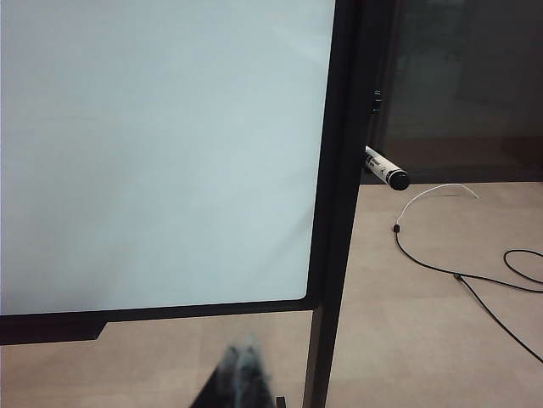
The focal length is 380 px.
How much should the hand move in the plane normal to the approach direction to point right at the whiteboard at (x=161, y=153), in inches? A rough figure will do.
Left by 4 inches, down by 2 inches
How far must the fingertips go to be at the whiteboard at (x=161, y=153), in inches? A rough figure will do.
11 inches
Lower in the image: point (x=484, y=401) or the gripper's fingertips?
Point (x=484, y=401)
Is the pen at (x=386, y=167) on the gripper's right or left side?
Right
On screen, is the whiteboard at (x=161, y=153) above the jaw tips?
Yes
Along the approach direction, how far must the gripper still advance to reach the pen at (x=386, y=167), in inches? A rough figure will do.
8 inches
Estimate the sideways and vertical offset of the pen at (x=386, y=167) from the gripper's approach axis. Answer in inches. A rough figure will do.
Right by 4 inches, down by 2 inches
